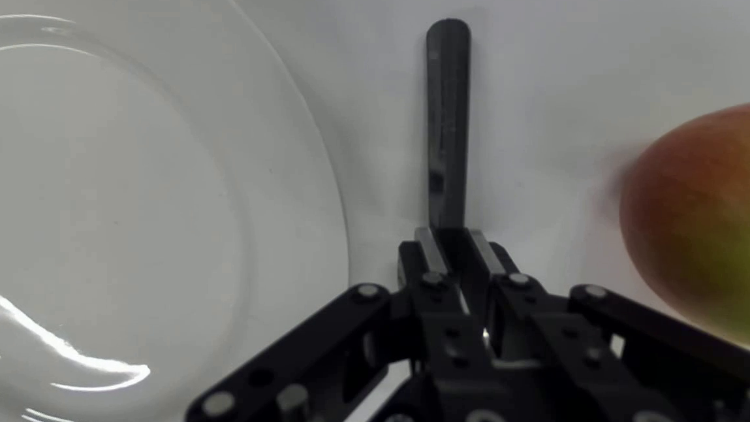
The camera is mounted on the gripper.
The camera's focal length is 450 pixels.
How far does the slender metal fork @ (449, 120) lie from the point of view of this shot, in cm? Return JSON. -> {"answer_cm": 16}
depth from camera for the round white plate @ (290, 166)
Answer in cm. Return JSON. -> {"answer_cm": 17}
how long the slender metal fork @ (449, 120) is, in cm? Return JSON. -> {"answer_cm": 8}
